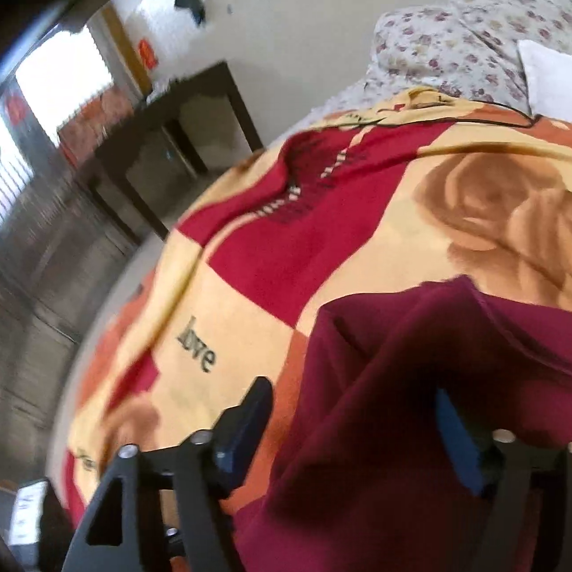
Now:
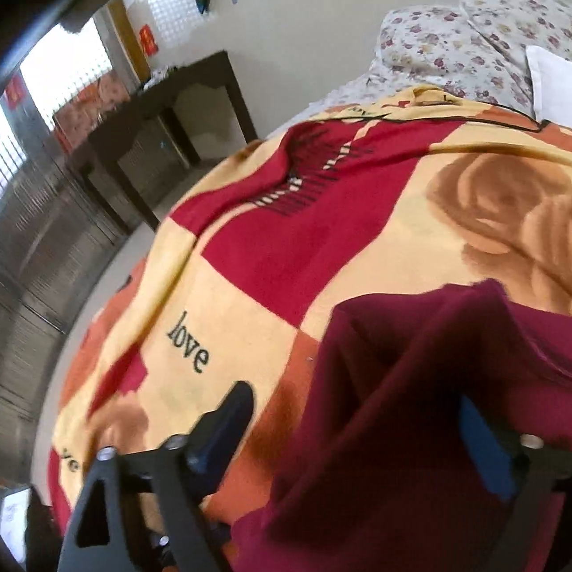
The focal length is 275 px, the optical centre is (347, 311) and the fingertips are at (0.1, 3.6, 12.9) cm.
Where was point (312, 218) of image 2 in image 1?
[310, 224]
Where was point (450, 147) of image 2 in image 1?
[438, 149]
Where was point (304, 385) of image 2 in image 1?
[299, 381]
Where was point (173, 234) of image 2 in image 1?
[181, 245]
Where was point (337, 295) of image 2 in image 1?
[328, 297]
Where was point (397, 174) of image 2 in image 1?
[389, 178]
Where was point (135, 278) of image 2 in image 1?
[146, 287]
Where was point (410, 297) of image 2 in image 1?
[390, 295]
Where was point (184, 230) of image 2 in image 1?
[191, 241]
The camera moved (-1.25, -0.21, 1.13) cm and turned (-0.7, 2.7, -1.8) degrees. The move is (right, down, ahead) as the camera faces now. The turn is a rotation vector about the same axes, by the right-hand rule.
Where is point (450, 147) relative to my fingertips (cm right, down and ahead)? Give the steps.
In image 1: (438, 149)
Lens distortion: too large to triangulate
Depth by eye ≈ 18.8 cm
Right of the camera ≈ 8.7 cm
Down from the camera ≈ -13.7 cm
Offset = (right, down, depth) - fingertips = (8.7, -13.7, 18.8) - (0.1, 3.6, 12.9) = (8.6, -17.3, 5.9) cm
Between the fingers? no
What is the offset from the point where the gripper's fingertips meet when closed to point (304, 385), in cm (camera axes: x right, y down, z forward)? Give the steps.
In image 1: (299, 381)
Lens distortion: small
With the camera's turn undone = (299, 381) rotated by (0.7, -2.7, 1.8) degrees = (284, 376)
Shift in x = 284 - 304 = -20 px
Pixels from centre = 284 - 347 = -63 px
Depth = (focal length × move right - pixels from centre × move ahead) / shift = (275 × (-1.25) - (-63) × 1.13) / (-20) = (-343.75 - (-71.19)) / (-20) = -272.56 / (-20) = 13.6 cm
Right of the camera = (x - centre x) × depth / focal length = (304 - 347) × 13.6 / 275 = -2.1 cm
Down from the camera = (y - centre y) × depth / focal length = (385 - 311) × 13.6 / 275 = 3.7 cm
Offset = (right, down, depth) - fingertips = (-2.1, 3.7, 13.6) - (0.1, 3.6, 12.9) = (-2.2, 0.1, 0.7) cm
Between the fingers? maybe
